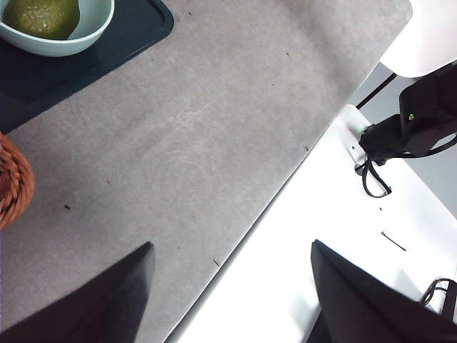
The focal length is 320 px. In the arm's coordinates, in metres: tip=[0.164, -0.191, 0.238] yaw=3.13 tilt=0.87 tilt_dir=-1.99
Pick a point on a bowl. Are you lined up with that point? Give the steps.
Bowl: at (97, 12)
Where the gripper would land, going straight down: (135, 290)
Offset right in the picture ≈ -0.079 m
Offset up in the picture ≈ 0.273 m
Picture right, in the arm's axes = (cos(yaw), sin(yaw)) = (cos(3.13), sin(3.13)) = (-1.000, 0.012)
Picture up, in the arm's axes = (-sin(yaw), cos(yaw)) = (-0.012, -1.000)
Move = offset right × picture right + offset up × picture up = -0.079 × (-1.000, 0.012) + 0.273 × (-0.012, -1.000) = (0.076, -0.274) m
Goal = tip + move = (0.164, -0.191) + (0.076, -0.274) = (0.240, -0.465) m
Distance to move = √(0.076² + (-0.274)²) = 0.284 m
Lined up (within 0.02 m)? 0.284 ≥ 0.02, so no
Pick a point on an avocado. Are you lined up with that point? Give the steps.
Avocado: at (50, 19)
Where the gripper would land, going straight down: (135, 290)
Offset right in the picture ≈ -0.117 m
Offset up in the picture ≈ 0.237 m
Picture right, in the arm's axes = (cos(yaw), sin(yaw)) = (cos(3.13), sin(3.13)) = (-1.000, 0.012)
Picture up, in the arm's axes = (-sin(yaw), cos(yaw)) = (-0.012, -1.000)
Move = offset right × picture right + offset up × picture up = -0.117 × (-1.000, 0.012) + 0.237 × (-0.012, -1.000) = (0.114, -0.238) m
Goal = tip + move = (0.164, -0.191) + (0.114, -0.238) = (0.278, -0.429) m
Distance to move = √(0.114² + (-0.238)²) = 0.264 m
Lined up (within 0.02 m)? 0.264 ≥ 0.02, so no
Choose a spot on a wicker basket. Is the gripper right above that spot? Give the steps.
Wicker basket: at (16, 175)
Where the gripper would land, going straight down: (135, 290)
Offset right in the picture ≈ -0.104 m
Offset up in the picture ≈ 0.072 m
Picture right, in the arm's axes = (cos(yaw), sin(yaw)) = (cos(3.13), sin(3.13)) = (-1.000, 0.012)
Picture up, in the arm's axes = (-sin(yaw), cos(yaw)) = (-0.012, -1.000)
Move = offset right × picture right + offset up × picture up = -0.104 × (-1.000, 0.012) + 0.072 × (-0.012, -1.000) = (0.103, -0.073) m
Goal = tip + move = (0.164, -0.191) + (0.103, -0.073) = (0.267, -0.264) m
Distance to move = √(0.103² + (-0.073)²) = 0.126 m
Lined up (within 0.02 m)? 0.126 ≥ 0.02, so no
